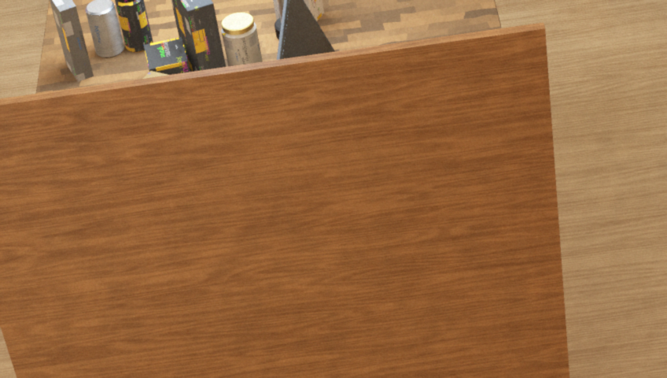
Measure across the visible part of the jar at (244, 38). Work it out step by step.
Real size ≈ 7.5 cm
Edge pixels: (223, 42), (257, 36)
Size in the image = √((257 - 223)² + (42 - 36)²) = 35 px
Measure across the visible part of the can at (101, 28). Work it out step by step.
Real size ≈ 6.5 cm
Edge pixels: (90, 31), (118, 25)
Size in the image = √((118 - 90)² + (31 - 25)²) = 29 px
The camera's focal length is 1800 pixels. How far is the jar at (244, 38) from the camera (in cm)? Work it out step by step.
Depth = focal length × real size / size in the image = 1800 × 7.5 / 35 = 385.7 cm
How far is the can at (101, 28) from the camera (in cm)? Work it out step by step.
Depth = focal length × real size / size in the image = 1800 × 6.5 / 29 = 403.4 cm
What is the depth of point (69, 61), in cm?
404.0
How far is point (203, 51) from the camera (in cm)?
388.8
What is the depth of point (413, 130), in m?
3.193
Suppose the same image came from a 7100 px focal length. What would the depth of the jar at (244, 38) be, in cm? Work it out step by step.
Depth = focal length × real size / size in the image = 7100 × 7.5 / 35 = 1521.4 cm
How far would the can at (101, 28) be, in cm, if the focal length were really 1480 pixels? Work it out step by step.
Depth = focal length × real size / size in the image = 1480 × 6.5 / 29 = 331.7 cm
